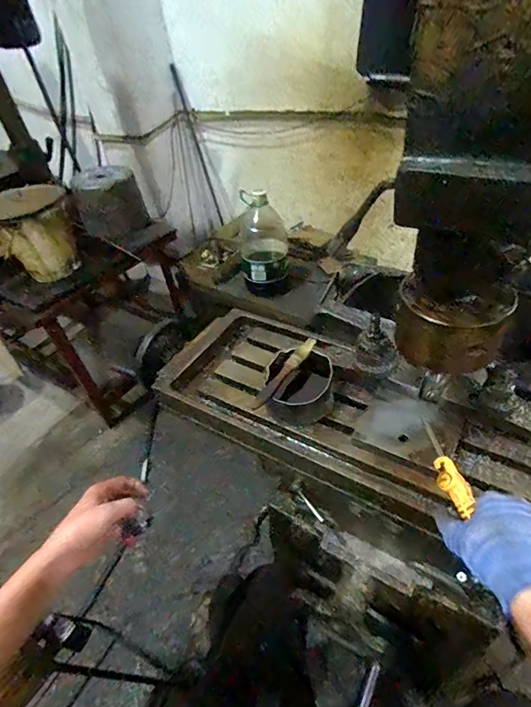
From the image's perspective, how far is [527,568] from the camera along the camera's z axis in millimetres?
314

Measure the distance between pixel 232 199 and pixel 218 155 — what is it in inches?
8.29

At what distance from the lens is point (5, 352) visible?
211.9 cm

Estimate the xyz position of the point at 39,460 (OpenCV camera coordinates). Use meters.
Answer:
(-0.967, 0.464, 1.782)

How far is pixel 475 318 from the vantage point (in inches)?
16.76

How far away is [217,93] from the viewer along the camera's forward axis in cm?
192.1

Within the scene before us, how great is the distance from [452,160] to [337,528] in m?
0.536

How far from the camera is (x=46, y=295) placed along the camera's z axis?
1.560 metres

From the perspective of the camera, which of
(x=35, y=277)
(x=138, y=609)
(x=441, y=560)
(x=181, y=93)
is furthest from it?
(x=181, y=93)

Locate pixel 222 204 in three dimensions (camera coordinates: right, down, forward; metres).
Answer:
(-0.223, -0.794, 2.241)

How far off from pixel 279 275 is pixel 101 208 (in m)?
0.706

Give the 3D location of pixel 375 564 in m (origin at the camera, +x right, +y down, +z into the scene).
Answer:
(0.170, 0.327, 0.610)

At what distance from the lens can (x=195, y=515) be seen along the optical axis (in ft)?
4.747

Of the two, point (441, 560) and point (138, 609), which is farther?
point (138, 609)

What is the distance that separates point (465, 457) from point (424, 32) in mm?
461

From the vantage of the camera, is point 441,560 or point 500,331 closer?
point 500,331

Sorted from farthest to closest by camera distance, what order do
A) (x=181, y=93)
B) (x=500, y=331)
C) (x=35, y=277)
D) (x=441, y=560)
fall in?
(x=181, y=93), (x=35, y=277), (x=441, y=560), (x=500, y=331)

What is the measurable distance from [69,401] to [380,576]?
1.753m

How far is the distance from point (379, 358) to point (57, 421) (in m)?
1.741

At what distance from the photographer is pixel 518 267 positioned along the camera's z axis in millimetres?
388

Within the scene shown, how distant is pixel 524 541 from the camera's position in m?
0.330

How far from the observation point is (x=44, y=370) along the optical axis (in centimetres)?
220.3
